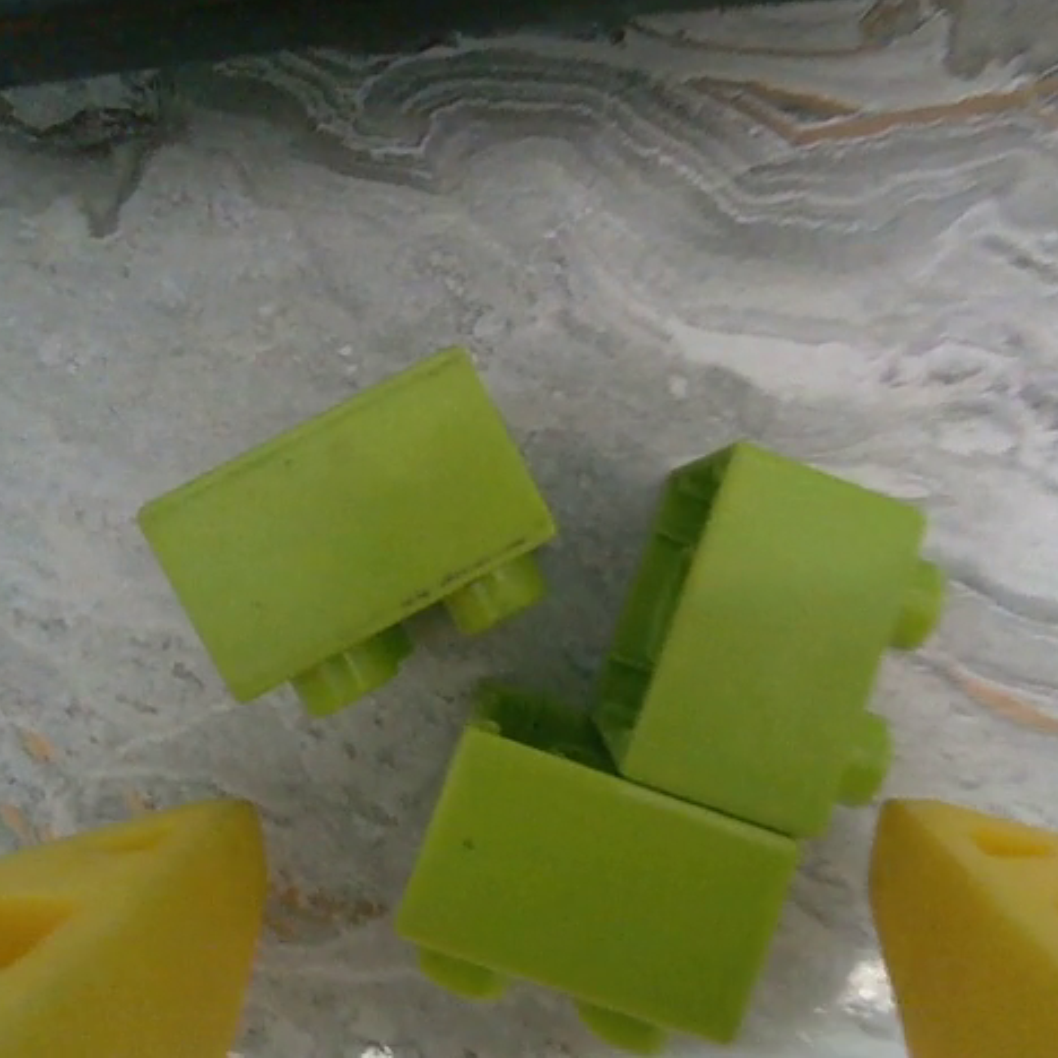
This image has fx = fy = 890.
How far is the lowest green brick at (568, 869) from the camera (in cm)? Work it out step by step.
Physical size ~ 3.1 cm
Opposite edges: (433, 820), (768, 942)
Size in the image = sqrt((768 - 433)**2 + (942 - 820)**2) = 357 px
Distance from the camera = focal length * physical size / size in the image = 890 * 3.1 / 357 = 7.7 cm
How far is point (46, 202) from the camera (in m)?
0.107
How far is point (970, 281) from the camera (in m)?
0.114
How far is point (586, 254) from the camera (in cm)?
11.1
